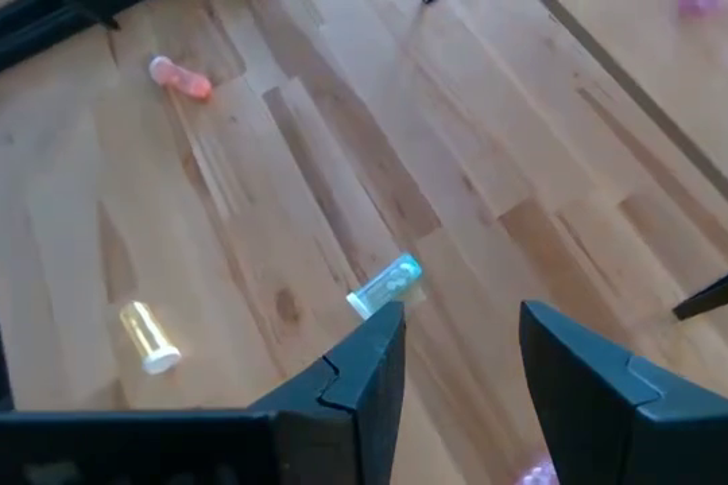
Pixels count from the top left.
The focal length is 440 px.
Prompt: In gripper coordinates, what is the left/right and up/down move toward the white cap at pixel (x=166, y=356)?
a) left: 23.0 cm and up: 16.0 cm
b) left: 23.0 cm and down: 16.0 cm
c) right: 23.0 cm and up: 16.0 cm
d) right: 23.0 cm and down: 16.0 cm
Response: b

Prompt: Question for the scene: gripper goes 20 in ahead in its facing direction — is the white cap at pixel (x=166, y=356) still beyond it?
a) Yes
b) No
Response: b

